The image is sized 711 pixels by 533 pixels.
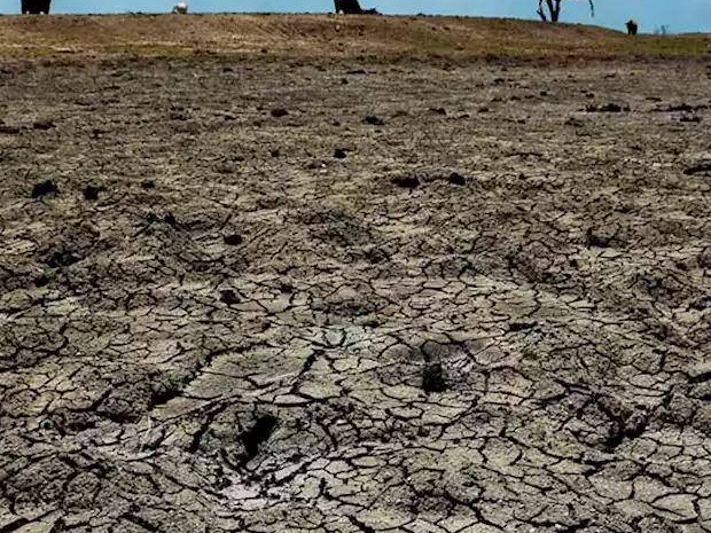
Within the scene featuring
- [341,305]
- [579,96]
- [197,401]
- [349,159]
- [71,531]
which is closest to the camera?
[71,531]

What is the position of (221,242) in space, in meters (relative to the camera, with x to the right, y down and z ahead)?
(-0.73, -0.13, 6.24)

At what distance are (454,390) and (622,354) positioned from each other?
800 mm

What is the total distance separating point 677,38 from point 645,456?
3295cm

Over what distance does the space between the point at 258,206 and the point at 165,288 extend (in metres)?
1.66

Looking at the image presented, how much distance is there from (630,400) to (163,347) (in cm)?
188

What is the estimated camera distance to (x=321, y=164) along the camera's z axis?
846 centimetres

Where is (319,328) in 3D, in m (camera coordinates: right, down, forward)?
(-0.16, 0.27, 4.97)

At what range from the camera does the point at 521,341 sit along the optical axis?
4842mm

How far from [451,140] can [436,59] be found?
12559 mm

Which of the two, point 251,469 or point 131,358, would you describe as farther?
point 131,358

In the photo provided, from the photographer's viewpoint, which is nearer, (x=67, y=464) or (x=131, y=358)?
(x=67, y=464)

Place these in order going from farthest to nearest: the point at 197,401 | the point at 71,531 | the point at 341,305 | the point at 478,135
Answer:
the point at 478,135 → the point at 341,305 → the point at 197,401 → the point at 71,531

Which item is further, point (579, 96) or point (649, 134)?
point (579, 96)

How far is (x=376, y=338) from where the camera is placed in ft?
15.9

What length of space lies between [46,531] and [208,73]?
1487cm

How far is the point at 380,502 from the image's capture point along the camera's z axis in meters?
3.63

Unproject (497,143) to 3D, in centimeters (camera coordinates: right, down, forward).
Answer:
(120, -105, 974)

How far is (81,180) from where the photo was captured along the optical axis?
25.4 feet

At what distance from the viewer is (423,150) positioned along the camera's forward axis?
928cm

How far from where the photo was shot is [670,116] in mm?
12363

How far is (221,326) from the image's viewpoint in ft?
16.4

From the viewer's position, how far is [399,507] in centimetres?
361
